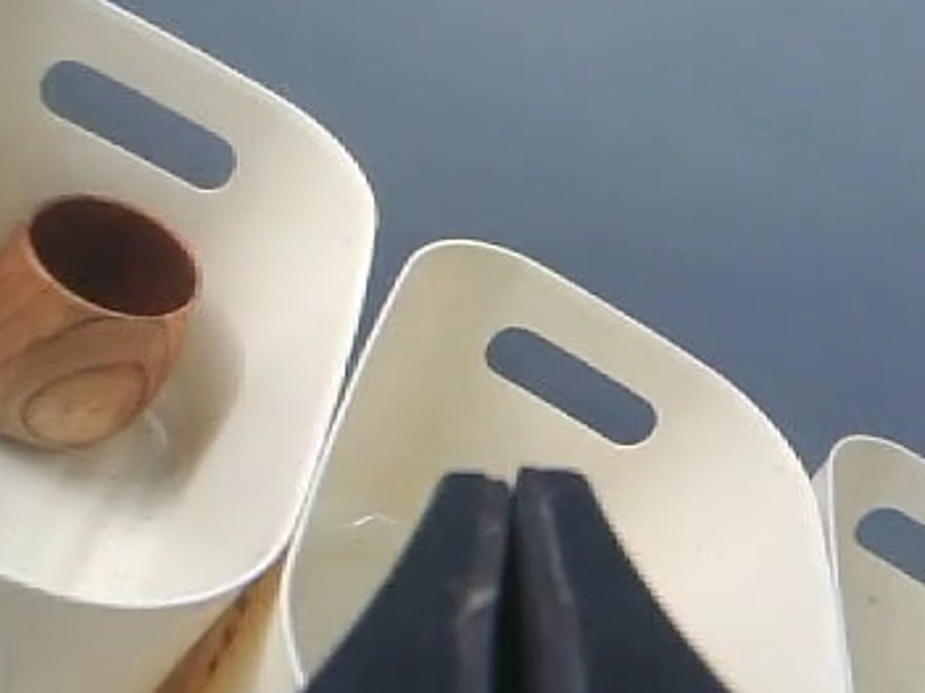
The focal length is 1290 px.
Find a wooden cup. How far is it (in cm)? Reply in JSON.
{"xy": [69, 330], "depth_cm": 43.7}
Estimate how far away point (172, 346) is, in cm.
46.0
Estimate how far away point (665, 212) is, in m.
0.858
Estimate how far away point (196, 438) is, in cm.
50.4
